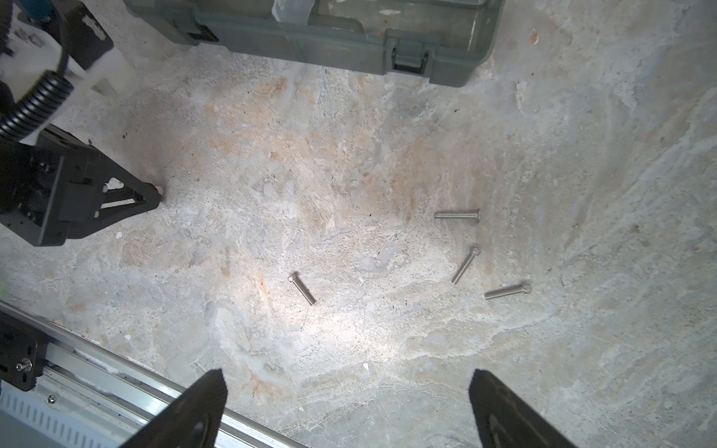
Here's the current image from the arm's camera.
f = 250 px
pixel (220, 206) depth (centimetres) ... 26.2
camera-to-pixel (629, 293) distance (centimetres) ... 20.2
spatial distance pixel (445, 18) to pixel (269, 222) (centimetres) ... 23.0
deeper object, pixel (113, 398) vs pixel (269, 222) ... pixel (113, 398)
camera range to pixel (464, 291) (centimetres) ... 22.4
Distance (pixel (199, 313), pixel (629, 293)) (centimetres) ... 39.7
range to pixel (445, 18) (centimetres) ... 21.2
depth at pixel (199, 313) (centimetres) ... 27.4
